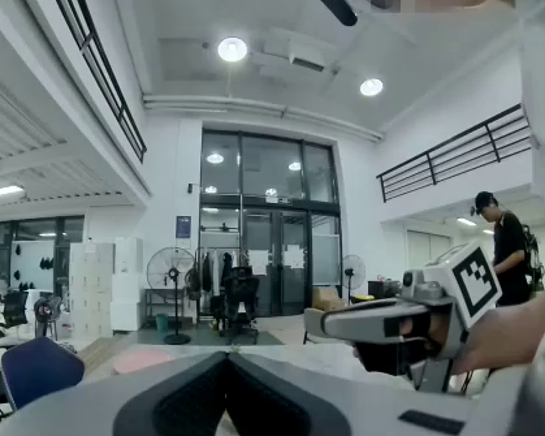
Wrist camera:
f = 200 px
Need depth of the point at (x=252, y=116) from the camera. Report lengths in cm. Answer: 483.9
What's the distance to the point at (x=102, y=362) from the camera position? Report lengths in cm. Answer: 134.0
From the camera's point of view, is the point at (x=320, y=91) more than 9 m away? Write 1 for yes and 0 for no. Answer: 0
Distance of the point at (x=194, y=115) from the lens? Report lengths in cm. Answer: 436.7
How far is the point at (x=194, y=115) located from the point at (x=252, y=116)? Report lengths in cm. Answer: 142.2
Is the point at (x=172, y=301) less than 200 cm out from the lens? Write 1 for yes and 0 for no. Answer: 0
